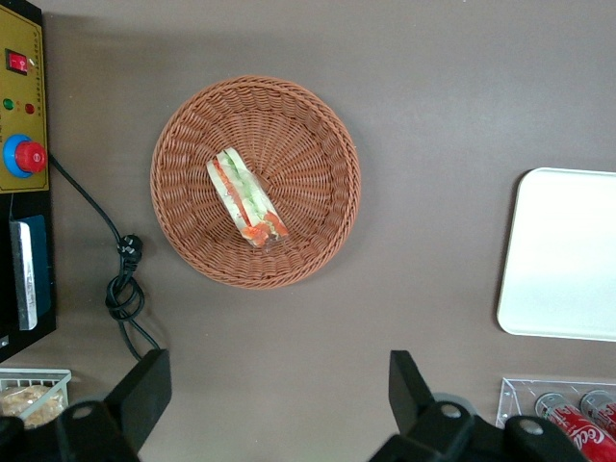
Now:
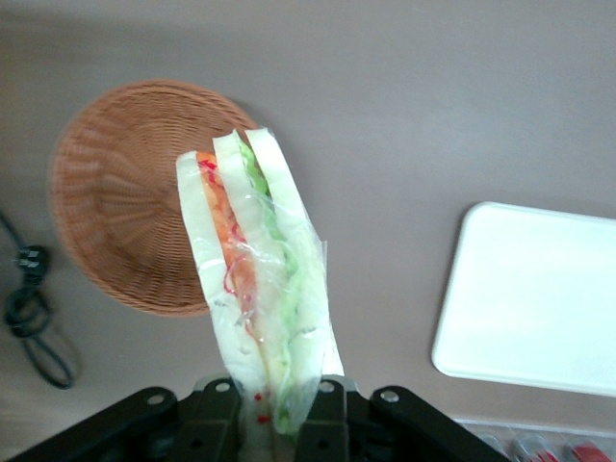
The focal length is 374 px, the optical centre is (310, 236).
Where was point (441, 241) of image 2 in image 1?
[498, 207]
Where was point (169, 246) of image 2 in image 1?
hidden
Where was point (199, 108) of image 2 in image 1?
[279, 98]
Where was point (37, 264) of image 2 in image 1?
[133, 251]
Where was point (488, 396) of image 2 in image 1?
[552, 354]
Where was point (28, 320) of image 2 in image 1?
[124, 303]
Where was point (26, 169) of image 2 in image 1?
[123, 167]
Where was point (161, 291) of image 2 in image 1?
[247, 267]
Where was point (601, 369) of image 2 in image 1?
out of view
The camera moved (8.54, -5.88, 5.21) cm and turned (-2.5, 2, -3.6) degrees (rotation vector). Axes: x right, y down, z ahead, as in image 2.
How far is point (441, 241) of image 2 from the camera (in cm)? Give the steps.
Match in image 1: (498, 207)
Lens distortion: small
Without the rotation = (498, 207) rotated by (2.5, -2, 3.6) degrees = (484, 202)
Shift in x = 484 - 441 = 43 px
Pixels from centre = 484 - 310 = 174 px
Depth = (focal length * move right - pixels from centre * move ahead) / shift = (374 * 8.54 - 174 * 5.21) / 43 = (3193.96 - 906.54) / 43 = 2287.42 / 43 = 53.2 cm
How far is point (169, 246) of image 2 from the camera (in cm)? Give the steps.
Match in image 1: hidden, so can't triangulate
Depth: about 51.4 cm
